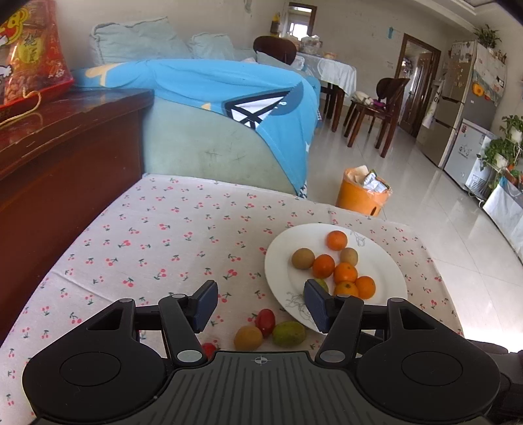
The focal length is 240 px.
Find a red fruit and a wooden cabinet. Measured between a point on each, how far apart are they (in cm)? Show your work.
Red fruit: at (265, 322), depth ≈ 23.3 cm
Wooden cabinet: at (65, 157), depth ≈ 23.3 cm
Offset across the image ≈ 32.0 cm
Depth offset = 23.3 - 23.3 = 0.0 cm
Total distance = √(offset across the image² + depth offset²) = √(32.0² + 0.0²) = 32.0 cm
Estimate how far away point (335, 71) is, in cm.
194.0
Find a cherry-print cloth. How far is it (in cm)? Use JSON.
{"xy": [157, 235], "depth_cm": 32.0}
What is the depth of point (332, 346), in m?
0.065
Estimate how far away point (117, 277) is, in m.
0.250
